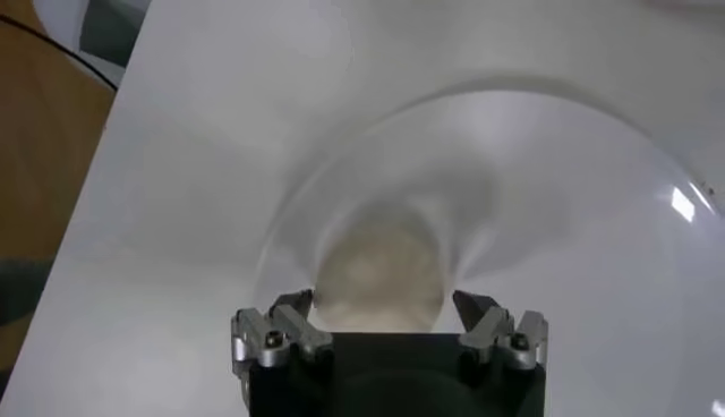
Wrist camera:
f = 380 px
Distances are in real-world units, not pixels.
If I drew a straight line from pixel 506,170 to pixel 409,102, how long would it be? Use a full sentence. From pixel 506,170 to pixel 409,102 it is 3.1 inches.
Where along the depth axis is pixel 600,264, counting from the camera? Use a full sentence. The depth of pixel 600,264 is 9.8 inches.
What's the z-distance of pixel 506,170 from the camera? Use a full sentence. In camera coordinates, pixel 506,170 has a depth of 9.6 inches.
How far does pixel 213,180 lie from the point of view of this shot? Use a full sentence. Pixel 213,180 appears at a camera distance of 9.9 inches.
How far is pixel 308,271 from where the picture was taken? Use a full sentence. Relative to the camera, pixel 308,271 sits at a depth of 9.5 inches.
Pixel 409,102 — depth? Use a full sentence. Pixel 409,102 is at a depth of 10.0 inches.
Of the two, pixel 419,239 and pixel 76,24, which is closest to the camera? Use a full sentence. From the camera's viewpoint, the closer of pixel 419,239 and pixel 76,24 is pixel 419,239.
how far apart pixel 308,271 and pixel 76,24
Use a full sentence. The estimated distance from pixel 76,24 to pixel 308,271 is 34.0 inches.
